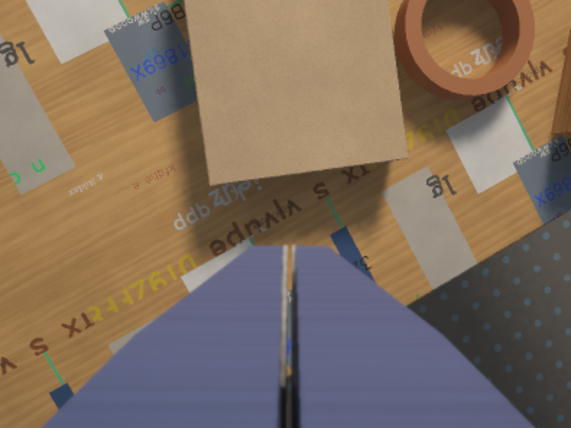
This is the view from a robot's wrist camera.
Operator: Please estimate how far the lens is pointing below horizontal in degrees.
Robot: 82 degrees
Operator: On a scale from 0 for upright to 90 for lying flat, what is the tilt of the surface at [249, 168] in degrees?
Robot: 90 degrees
